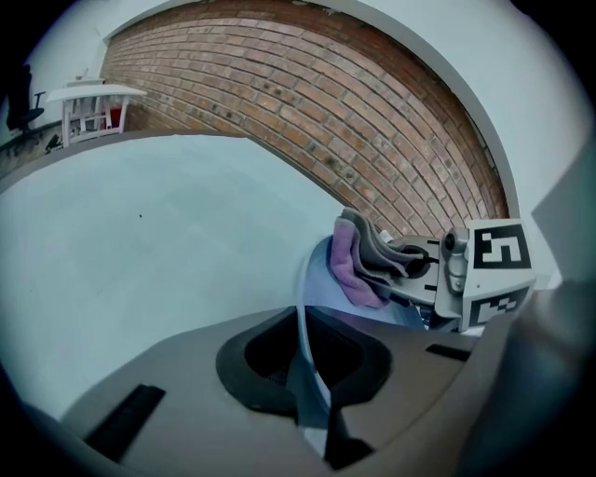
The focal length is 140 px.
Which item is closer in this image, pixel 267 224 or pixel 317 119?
pixel 267 224

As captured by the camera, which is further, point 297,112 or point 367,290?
point 297,112

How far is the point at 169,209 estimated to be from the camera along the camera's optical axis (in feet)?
0.36

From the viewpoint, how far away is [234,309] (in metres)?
0.10

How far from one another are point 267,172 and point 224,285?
0.27m

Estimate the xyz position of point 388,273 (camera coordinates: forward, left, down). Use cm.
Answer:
(14.5, -10.5, 4.2)

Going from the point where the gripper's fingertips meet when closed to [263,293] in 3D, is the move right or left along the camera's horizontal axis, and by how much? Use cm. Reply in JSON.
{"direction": "left", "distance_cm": 4.0}

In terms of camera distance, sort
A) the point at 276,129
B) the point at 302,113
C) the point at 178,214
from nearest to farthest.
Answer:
the point at 178,214, the point at 302,113, the point at 276,129

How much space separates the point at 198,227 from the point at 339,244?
0.487ft

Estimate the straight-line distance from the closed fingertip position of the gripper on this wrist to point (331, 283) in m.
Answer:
0.05

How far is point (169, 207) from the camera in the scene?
111 millimetres

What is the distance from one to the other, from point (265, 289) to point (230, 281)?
0.03m

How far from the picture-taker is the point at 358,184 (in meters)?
0.53

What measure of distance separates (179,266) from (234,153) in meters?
0.28

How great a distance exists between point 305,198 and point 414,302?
10.81 inches

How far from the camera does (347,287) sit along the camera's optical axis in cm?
15.4

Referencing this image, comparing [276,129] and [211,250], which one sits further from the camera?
[276,129]

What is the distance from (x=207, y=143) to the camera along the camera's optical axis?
0.23 m

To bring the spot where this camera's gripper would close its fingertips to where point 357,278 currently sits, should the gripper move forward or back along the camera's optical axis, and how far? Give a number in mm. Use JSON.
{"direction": "forward", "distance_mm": 45}

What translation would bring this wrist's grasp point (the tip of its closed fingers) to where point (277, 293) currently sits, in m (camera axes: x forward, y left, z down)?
(0.023, 0.028, 0.002)

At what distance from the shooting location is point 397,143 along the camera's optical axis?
1.337 ft

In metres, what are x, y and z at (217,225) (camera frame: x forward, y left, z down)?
(0.134, 0.084, -0.012)

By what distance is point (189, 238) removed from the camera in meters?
0.11

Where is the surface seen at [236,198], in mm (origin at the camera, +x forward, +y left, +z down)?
(179, 85, -53)

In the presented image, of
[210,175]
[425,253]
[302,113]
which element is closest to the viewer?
[425,253]

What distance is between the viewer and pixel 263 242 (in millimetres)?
155

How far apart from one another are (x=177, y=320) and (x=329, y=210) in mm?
347
